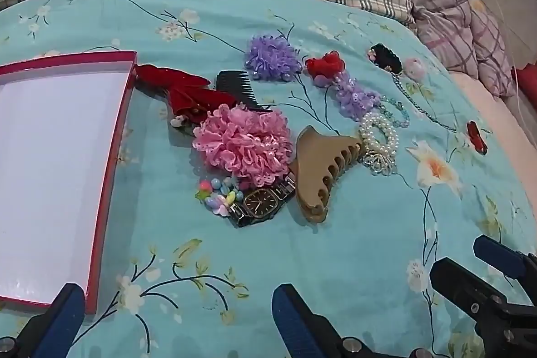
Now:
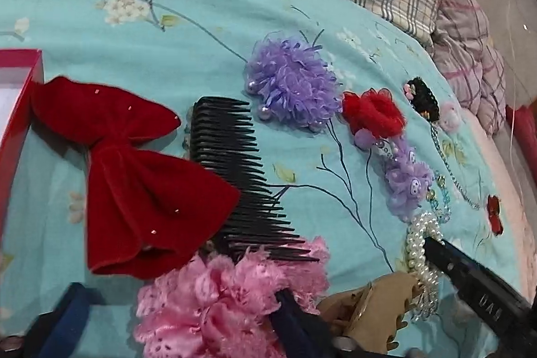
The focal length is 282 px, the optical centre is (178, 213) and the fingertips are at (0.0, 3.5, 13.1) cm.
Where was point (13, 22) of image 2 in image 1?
[109, 40]
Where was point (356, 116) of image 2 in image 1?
[314, 69]
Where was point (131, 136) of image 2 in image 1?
[186, 85]
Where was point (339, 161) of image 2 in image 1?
[303, 93]
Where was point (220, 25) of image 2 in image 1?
[227, 35]
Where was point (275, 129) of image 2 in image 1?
[263, 82]
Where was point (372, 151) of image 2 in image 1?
[329, 88]
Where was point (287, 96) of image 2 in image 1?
[265, 64]
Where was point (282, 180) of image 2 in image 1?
[266, 103]
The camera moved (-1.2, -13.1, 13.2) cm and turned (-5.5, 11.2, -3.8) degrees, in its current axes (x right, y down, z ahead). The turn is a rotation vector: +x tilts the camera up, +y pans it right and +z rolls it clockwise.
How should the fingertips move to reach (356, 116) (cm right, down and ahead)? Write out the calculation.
In image 1: (314, 69)
Lens distortion: too large to triangulate
Depth ≈ 18.2 cm
Right of the camera ≈ 14.2 cm
Down from the camera ≈ -7.8 cm
Offset = (right, down, depth) − fingertips = (14.2, -7.8, 18.2) − (0.0, 3.5, 13.1) = (14.2, -11.3, 5.1) cm
Would the fingertips close on that exact spot? no
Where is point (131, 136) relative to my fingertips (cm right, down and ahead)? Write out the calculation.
In image 1: (186, 85)
Lens distortion: too large to triangulate
Depth ≈ 14.3 cm
Right of the camera ≈ -2.5 cm
Down from the camera ≈ -4.0 cm
Offset = (right, down, depth) − fingertips = (-2.5, -4.0, 14.3) − (0.0, 3.5, 13.1) = (-2.5, -7.5, 1.2) cm
Would the fingertips close on that exact spot? no
